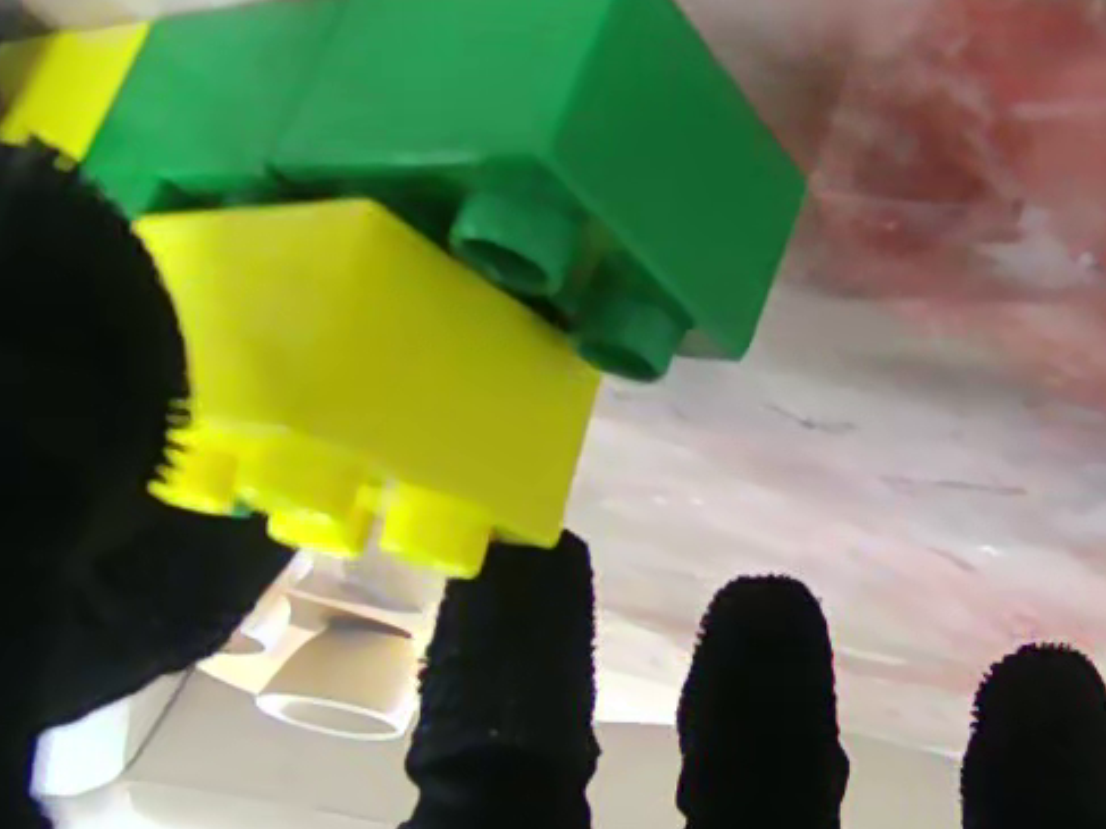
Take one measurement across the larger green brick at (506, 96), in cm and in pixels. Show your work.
Real span ≈ 4.6 cm
Edges: (343, 3), (782, 255)
Span in the image = √((782 − 343)² + (255 − 3)²) = 506 px
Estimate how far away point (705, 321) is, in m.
0.11
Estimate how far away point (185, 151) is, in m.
0.12
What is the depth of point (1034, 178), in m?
0.11
